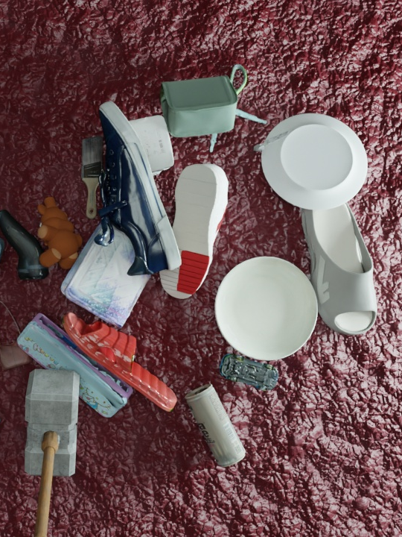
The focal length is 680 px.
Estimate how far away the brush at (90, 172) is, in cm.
122.7
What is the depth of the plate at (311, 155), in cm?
122.2
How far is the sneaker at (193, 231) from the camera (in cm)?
119.5
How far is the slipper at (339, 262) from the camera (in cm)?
120.3
